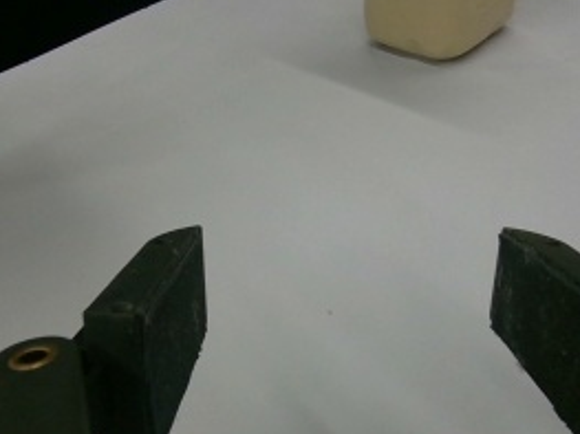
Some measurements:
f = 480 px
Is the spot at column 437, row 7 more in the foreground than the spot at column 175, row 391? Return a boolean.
false
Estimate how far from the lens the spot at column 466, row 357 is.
~6.5 in
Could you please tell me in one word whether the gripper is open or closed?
Open
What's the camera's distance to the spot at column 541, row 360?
~3.3 in
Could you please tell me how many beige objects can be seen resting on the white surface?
Just one
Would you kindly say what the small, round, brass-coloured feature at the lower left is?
It is a metal ring around a hole in a dark part.
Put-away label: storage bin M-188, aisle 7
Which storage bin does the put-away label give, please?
Bin M-188
